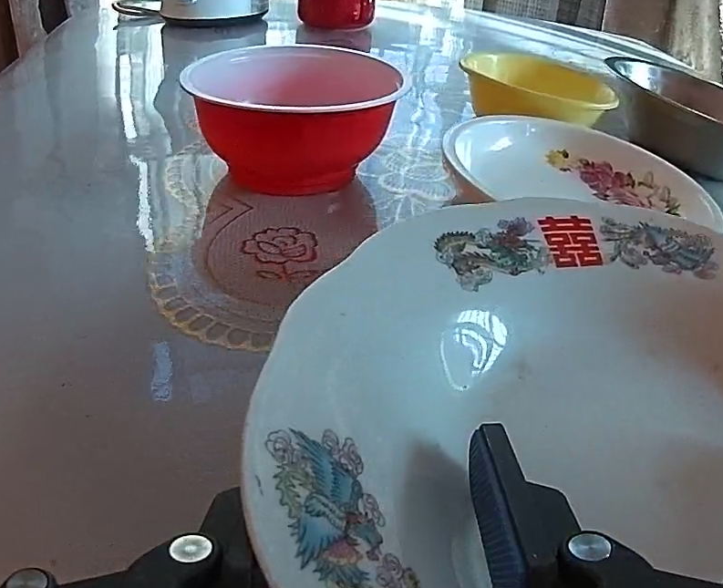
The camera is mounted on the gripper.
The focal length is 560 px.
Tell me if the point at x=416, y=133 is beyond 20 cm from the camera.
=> yes
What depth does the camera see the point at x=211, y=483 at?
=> Estimated at 13.8 cm.
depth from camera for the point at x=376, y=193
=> 27.2 cm, roughly.
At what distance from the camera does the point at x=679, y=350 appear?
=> Somewhere near 15.4 cm.
